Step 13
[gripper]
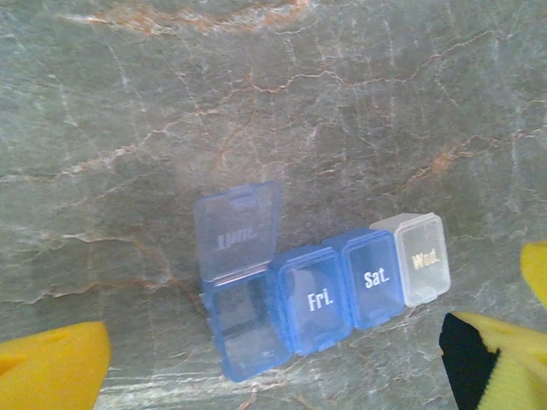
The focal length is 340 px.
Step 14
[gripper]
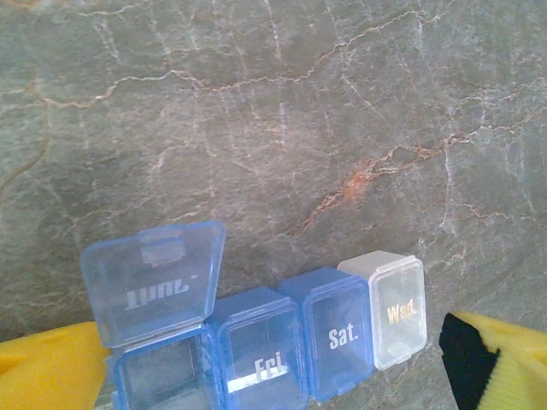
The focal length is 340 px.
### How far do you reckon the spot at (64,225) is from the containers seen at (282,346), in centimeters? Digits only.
7.5

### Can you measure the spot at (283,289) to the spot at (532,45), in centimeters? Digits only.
21.3

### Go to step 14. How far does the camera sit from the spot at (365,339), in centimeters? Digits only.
12.1

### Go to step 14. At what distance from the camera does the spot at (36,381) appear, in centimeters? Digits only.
6.5

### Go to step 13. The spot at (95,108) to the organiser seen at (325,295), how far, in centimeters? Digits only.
11.4

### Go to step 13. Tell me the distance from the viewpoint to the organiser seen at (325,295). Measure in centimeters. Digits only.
13.6

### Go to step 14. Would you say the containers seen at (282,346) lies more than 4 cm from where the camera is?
yes

